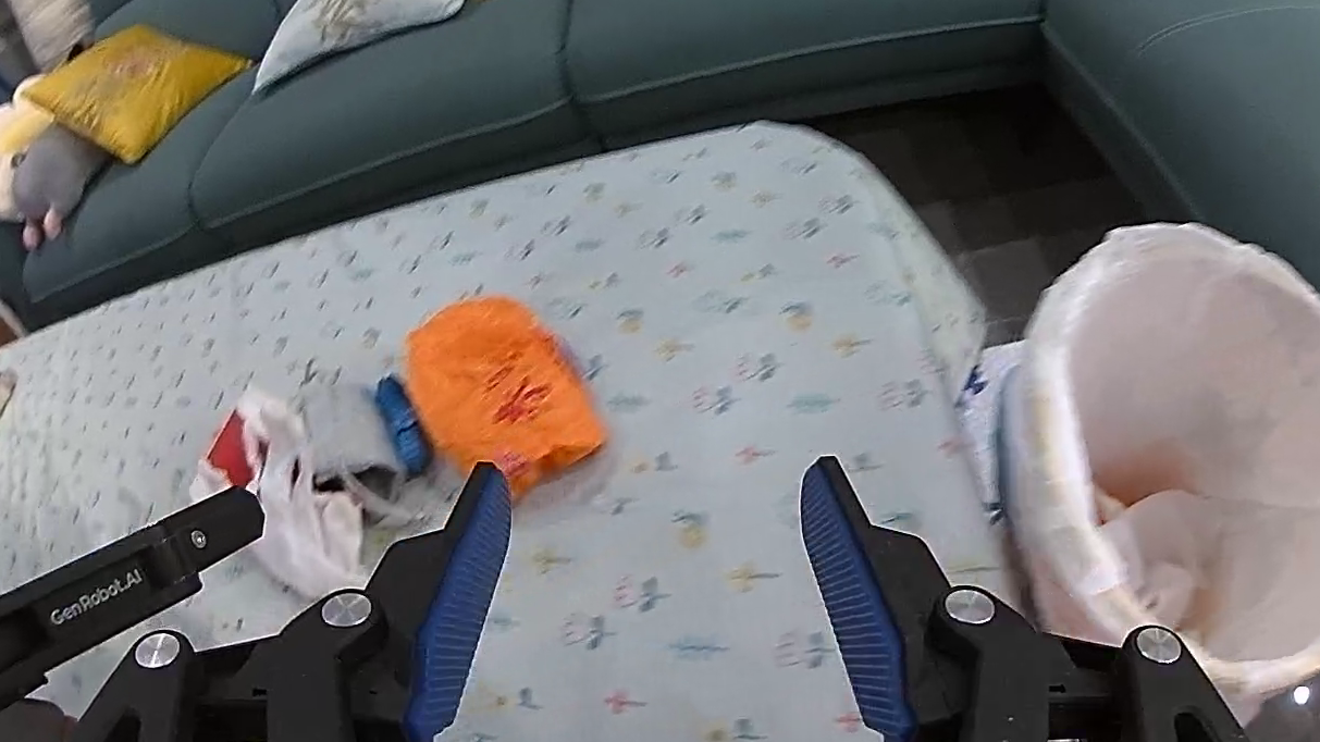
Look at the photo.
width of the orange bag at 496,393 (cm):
8.9
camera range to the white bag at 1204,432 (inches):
13.7
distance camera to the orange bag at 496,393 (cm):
35.2
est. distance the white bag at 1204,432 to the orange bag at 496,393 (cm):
46.7
